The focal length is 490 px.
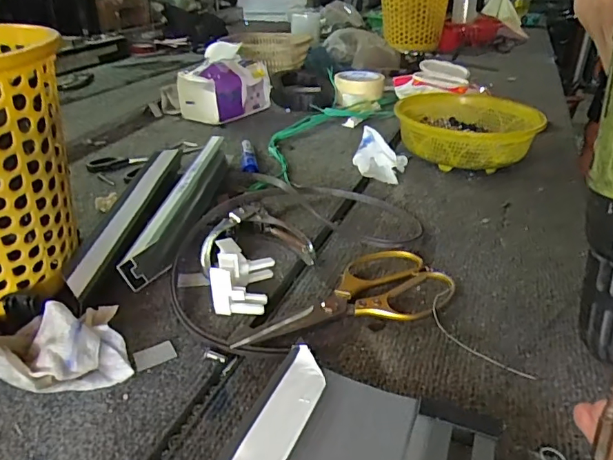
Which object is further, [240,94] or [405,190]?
[240,94]

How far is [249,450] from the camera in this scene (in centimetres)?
24.9

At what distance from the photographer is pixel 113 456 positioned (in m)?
0.28

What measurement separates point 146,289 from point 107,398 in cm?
11.9

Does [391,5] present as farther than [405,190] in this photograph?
Yes

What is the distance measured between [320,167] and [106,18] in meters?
2.13

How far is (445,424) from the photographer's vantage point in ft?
0.90

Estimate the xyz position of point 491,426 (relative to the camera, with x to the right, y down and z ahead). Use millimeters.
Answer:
(103, 110, 272)

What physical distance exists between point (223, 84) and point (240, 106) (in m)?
0.06

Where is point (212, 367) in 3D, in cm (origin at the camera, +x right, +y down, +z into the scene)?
(-6.5, 9.5, 33.6)

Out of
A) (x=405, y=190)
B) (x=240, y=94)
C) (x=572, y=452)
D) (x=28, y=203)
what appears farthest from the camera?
(x=240, y=94)

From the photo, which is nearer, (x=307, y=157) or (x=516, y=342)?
(x=516, y=342)

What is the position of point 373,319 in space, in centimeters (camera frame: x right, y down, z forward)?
(5.3, 7.1, 38.6)

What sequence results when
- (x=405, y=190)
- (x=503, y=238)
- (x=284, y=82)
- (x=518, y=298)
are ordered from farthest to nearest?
(x=284, y=82) > (x=405, y=190) > (x=503, y=238) > (x=518, y=298)

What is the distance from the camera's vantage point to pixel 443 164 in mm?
649

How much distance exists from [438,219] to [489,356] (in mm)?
212

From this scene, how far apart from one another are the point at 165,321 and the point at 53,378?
91 mm

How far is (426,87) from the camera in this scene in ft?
2.86

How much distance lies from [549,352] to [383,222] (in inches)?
8.59

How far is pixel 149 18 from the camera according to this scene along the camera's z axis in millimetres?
2525

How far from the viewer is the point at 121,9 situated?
2353mm

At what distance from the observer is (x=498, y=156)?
625 mm

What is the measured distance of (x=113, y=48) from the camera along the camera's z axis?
2010 millimetres
